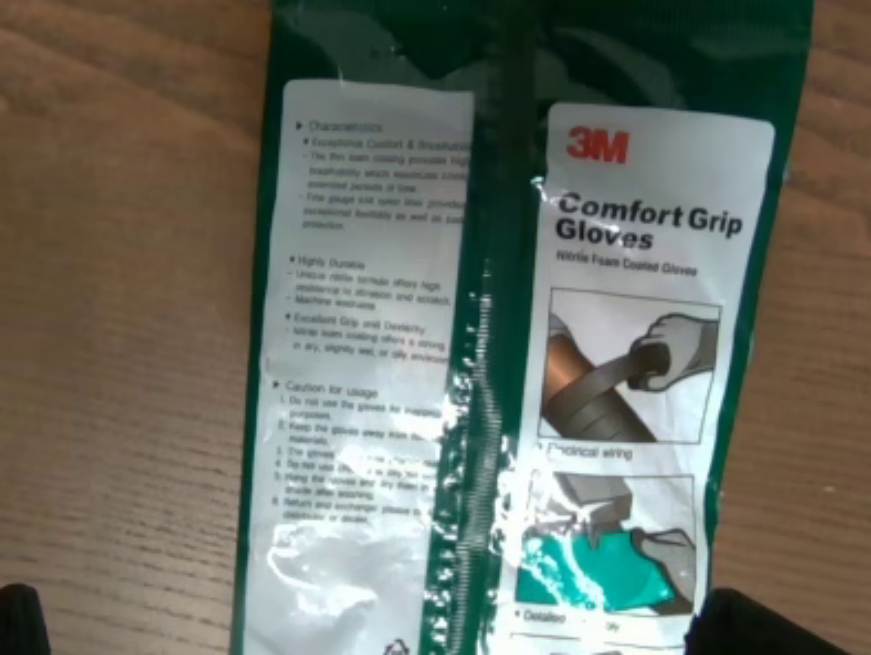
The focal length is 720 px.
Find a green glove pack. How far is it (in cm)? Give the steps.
Position in the image: (529, 122)
Edges: (253, 357), (738, 387)
Apparent size = √((738 − 253)² + (387 − 357)²) = 486 px
Actual size ≈ 13.3 cm
Distance from the camera = focal length × actual size / apparent size = 720 × 13.3 / 486 = 19.7 cm
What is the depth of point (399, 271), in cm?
18.5
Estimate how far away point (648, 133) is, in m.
0.181
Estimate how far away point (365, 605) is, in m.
0.198
